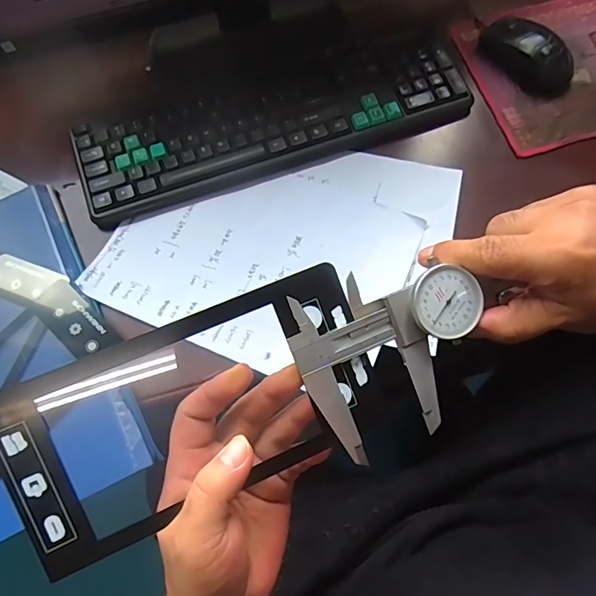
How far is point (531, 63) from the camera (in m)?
0.505
